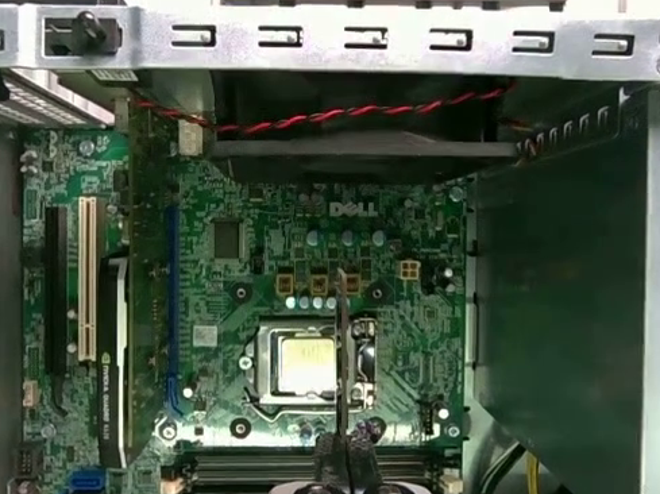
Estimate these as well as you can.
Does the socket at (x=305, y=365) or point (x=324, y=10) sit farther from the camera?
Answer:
The socket at (x=305, y=365), I'd say.
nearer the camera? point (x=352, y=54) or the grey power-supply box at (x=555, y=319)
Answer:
That's point (x=352, y=54).
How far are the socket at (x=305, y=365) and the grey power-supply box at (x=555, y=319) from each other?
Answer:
Around 132 millimeters.
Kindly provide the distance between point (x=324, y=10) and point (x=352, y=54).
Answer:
Close to 13 millimeters.
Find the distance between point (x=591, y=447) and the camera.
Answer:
Close to 188 millimeters.
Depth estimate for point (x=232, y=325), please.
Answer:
Point (x=232, y=325) sits about 293 millimeters away.
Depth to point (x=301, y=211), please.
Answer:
294 millimeters or so.
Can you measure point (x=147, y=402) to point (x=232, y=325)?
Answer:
65 millimeters or so.
